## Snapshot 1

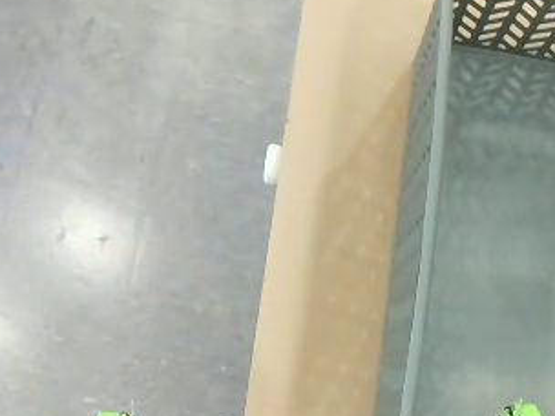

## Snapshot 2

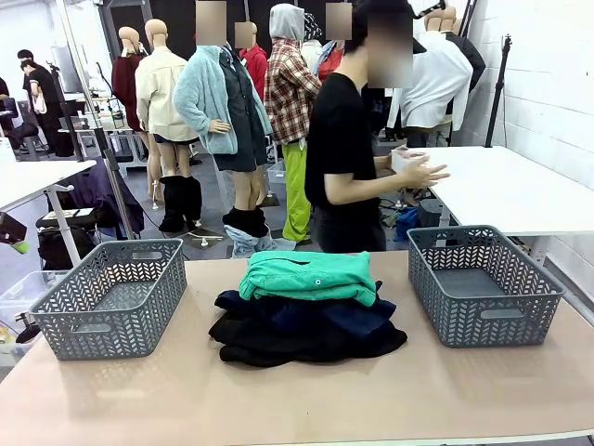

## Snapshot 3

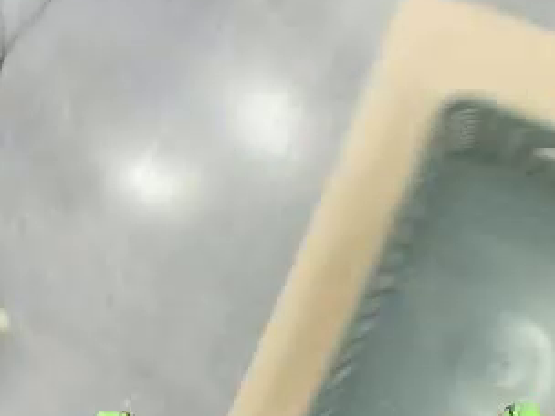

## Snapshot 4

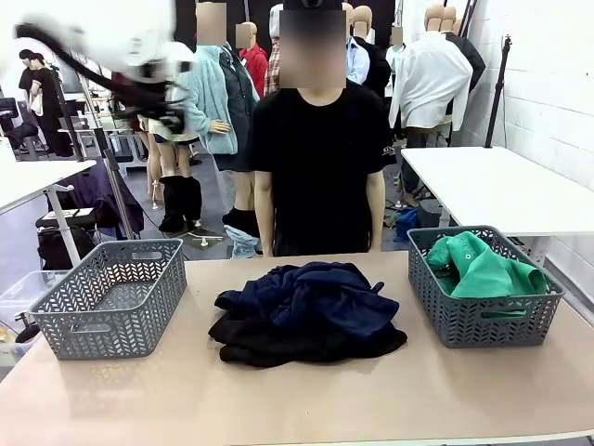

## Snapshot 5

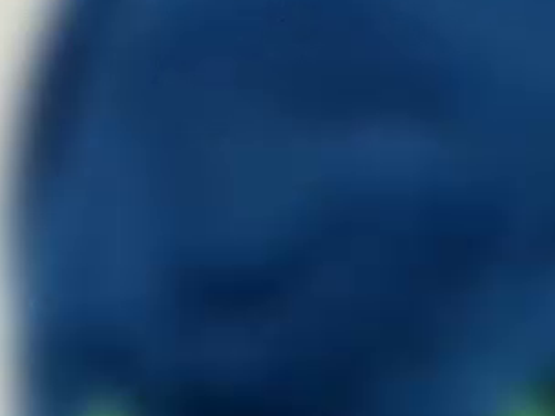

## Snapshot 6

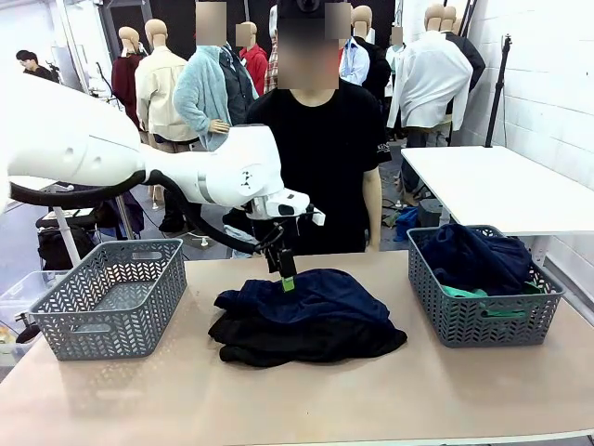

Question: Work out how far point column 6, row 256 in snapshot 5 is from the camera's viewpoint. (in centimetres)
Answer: 23.0 centimetres

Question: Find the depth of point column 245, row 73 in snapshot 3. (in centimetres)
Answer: 144.6 centimetres

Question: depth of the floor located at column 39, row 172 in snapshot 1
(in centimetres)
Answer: 128.3 centimetres

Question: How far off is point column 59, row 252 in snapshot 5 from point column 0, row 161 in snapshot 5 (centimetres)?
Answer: 3.9 centimetres

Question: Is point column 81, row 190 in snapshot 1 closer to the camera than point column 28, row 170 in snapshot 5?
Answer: no

